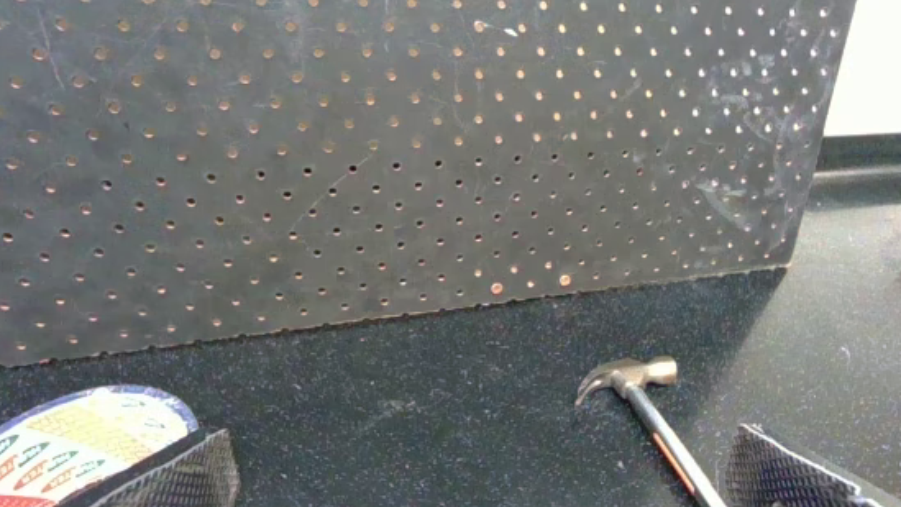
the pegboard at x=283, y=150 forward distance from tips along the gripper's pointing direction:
8.6 in
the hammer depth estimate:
12.2 in
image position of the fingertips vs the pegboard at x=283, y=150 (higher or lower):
Lower
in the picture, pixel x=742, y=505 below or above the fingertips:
Below
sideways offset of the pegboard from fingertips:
Left by 4.5 in
